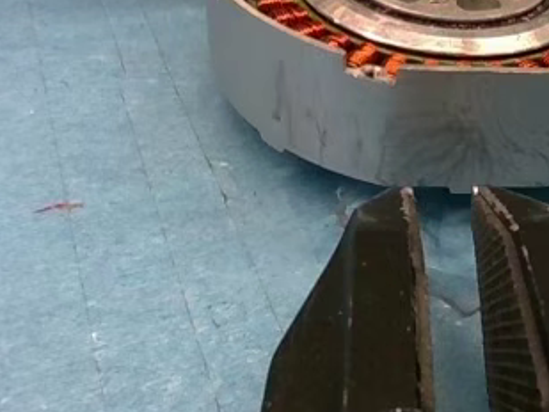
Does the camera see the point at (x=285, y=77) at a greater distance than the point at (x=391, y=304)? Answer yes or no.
yes
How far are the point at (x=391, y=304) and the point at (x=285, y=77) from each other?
56 millimetres
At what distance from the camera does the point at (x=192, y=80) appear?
156 millimetres
